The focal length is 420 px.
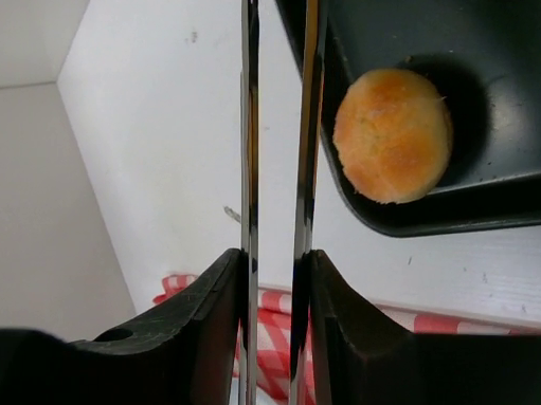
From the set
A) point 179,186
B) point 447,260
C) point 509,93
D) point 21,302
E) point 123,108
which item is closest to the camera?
point 509,93

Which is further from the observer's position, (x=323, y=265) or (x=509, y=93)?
(x=509, y=93)

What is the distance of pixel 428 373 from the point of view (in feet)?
0.10

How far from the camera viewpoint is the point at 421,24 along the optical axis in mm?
201

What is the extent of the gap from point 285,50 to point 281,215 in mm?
131

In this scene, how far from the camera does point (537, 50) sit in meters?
0.16

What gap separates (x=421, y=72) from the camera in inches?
8.18

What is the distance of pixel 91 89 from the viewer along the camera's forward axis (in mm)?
660

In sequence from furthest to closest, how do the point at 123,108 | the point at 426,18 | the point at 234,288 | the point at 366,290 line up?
the point at 123,108
the point at 366,290
the point at 426,18
the point at 234,288

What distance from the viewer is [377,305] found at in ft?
0.93

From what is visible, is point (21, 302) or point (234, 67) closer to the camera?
point (234, 67)

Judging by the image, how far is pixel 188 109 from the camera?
1.392ft

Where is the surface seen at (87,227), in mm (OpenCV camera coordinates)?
(-369, 51, 856)

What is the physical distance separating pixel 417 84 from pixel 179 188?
36.4cm

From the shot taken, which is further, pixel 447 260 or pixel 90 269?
pixel 90 269

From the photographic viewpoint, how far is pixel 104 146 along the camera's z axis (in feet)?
2.31

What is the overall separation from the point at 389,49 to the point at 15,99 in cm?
80.8

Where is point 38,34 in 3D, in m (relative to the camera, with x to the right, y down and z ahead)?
(-0.334, -0.243, 0.612)

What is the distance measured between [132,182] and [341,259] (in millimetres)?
434

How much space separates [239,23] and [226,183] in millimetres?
150

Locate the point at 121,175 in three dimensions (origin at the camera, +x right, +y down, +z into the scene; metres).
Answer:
(-0.237, -0.044, 0.674)

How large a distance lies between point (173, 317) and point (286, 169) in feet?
0.80

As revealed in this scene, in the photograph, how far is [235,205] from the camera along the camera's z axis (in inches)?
15.95
